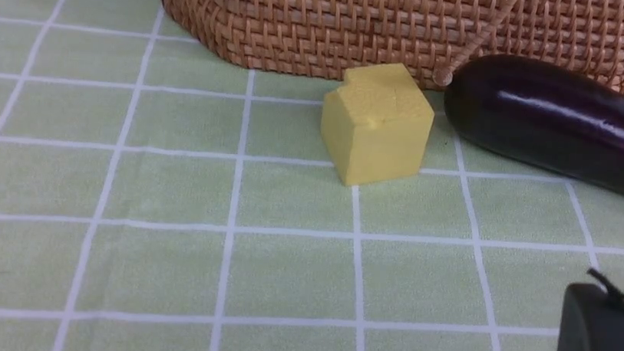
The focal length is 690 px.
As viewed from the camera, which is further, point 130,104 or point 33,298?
point 130,104

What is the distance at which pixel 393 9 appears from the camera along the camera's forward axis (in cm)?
28.0

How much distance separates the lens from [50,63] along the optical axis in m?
0.310

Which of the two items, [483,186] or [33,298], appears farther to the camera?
[483,186]

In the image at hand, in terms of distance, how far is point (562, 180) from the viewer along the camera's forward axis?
306 mm

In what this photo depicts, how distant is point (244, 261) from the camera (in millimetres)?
247

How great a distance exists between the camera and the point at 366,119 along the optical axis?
256mm

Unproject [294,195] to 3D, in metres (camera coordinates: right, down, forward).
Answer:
(-0.007, 0.008, 0.273)

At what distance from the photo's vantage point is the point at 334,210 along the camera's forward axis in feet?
0.891

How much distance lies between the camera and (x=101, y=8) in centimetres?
34.6

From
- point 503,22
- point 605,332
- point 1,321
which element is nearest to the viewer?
point 605,332

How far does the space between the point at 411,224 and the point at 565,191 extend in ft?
0.261

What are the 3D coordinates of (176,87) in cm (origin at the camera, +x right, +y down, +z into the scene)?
(-5.9, -3.8, 30.9)

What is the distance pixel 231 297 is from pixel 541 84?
14.5 centimetres

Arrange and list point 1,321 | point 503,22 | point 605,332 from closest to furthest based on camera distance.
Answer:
1. point 605,332
2. point 1,321
3. point 503,22

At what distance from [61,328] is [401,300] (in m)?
0.109

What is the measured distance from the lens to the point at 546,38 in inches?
11.32

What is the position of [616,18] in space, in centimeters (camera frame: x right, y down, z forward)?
(12.7, -6.6, 27.9)

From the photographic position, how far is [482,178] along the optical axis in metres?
0.298

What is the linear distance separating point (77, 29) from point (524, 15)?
0.200 m

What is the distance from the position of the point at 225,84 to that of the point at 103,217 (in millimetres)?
90

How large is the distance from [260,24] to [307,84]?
44 mm
